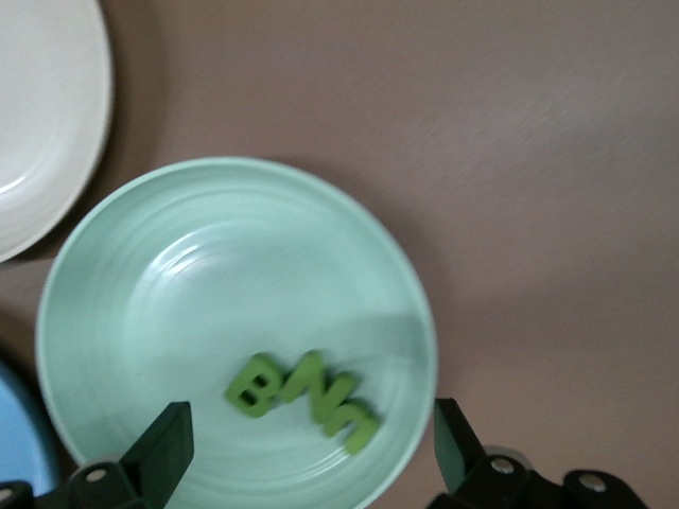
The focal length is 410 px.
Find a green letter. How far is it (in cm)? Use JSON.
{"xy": [253, 389], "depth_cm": 21.7}
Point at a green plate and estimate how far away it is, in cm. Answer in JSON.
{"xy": [215, 262], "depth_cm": 21.6}
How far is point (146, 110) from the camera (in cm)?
21.4
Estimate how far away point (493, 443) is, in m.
0.227
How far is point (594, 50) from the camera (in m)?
0.197
